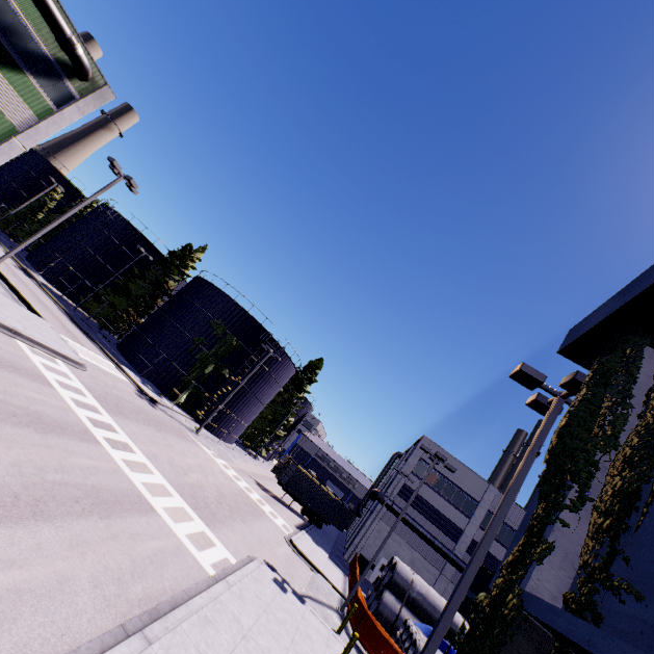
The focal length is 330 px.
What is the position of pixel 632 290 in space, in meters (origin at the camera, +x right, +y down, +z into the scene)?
(5.32, -0.64, 5.81)

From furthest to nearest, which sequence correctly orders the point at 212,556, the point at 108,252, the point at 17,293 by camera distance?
the point at 108,252 > the point at 17,293 > the point at 212,556

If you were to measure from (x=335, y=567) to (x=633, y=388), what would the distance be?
2828 centimetres

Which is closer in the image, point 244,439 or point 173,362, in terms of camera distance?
point 173,362

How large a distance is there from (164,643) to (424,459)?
113 feet

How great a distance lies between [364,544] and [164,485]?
2664 cm

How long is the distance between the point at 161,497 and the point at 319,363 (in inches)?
1640

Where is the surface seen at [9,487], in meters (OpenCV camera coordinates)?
(-7.38, 3.72, 7.73)

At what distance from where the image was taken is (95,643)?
601cm

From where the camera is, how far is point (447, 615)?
263 inches

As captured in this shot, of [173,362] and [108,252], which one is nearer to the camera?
[173,362]

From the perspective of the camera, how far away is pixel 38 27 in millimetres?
20602

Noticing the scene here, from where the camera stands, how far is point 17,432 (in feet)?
32.1

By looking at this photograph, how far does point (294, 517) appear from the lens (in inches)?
1292

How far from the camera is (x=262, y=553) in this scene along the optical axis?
16.9 m

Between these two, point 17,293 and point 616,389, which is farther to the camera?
point 17,293

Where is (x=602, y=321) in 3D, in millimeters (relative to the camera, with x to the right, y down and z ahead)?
(5210, -103, 6315)

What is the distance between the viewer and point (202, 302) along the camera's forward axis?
37.7 meters

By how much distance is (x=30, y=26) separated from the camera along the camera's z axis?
66.7ft

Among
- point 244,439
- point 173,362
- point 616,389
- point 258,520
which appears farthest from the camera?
point 244,439

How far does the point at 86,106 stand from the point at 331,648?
1404 inches

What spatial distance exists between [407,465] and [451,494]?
529 cm

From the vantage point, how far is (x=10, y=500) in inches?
292
